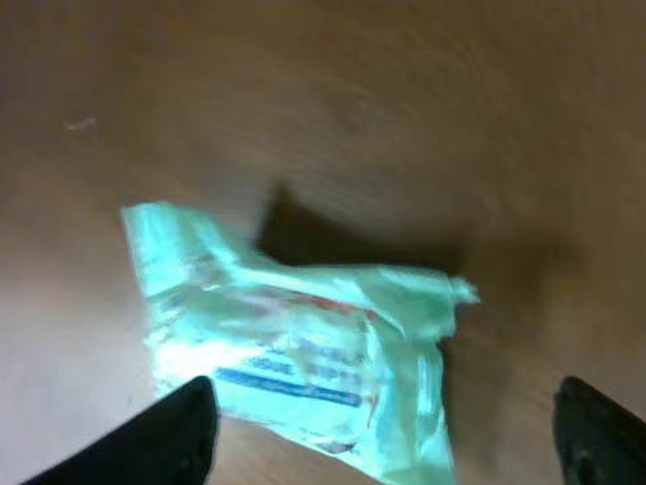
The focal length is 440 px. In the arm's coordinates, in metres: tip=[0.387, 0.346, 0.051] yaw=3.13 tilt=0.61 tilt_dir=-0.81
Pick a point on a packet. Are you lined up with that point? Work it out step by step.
Packet: pixel (310, 338)
Going straight down, the gripper lands at: (427, 365)
Offset right in the picture ≈ -0.031 m
Offset up in the picture ≈ 0.007 m
Picture right, in the arm's axes = (cos(yaw), sin(yaw)) = (cos(3.13), sin(3.13)) = (-1.000, 0.012)
Picture up, in the arm's axes = (-sin(yaw), cos(yaw)) = (-0.012, -1.000)
Move = offset right × picture right + offset up × picture up = -0.031 × (-1.000, 0.012) + 0.007 × (-0.012, -1.000) = (0.031, -0.007) m
New position = tip + move = (0.387, 0.346) + (0.031, -0.007) = (0.418, 0.339) m
Length of the move = √(0.031² + (-0.007)²) = 0.032 m
Lined up (within 0.02 m)? 0.032 ≥ 0.02, so no
